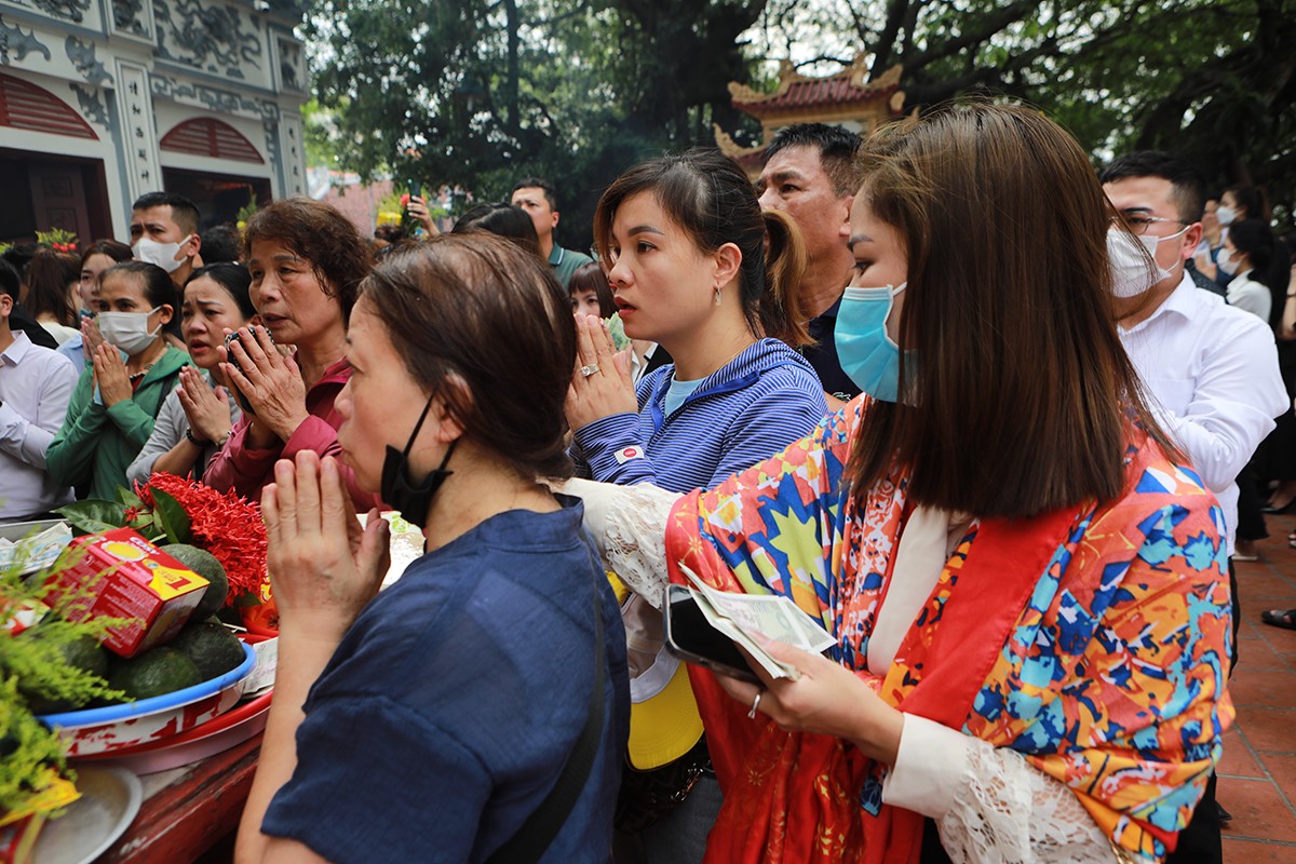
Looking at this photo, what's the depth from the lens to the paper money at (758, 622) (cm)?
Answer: 85.0 centimeters.
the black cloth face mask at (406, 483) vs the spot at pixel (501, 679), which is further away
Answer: The black cloth face mask at (406, 483).
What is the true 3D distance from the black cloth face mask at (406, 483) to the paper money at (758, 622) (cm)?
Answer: 30.7 centimeters.
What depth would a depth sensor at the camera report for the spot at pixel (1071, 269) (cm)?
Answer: 84.4 centimeters.
